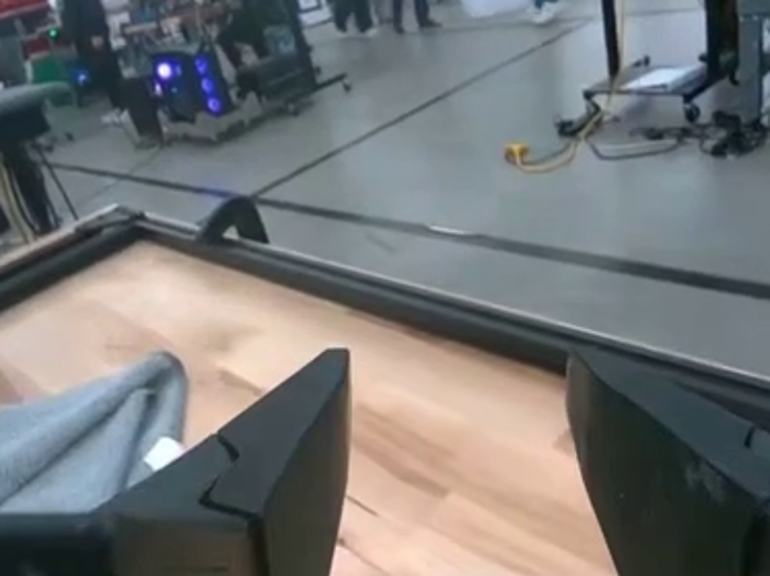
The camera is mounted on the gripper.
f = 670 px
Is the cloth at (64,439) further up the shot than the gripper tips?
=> No.
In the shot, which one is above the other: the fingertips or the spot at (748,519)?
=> The fingertips.
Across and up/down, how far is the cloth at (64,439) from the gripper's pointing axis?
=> Left: 8.2 in, then down: 7.3 in.
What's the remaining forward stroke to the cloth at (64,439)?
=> 9.3 in.
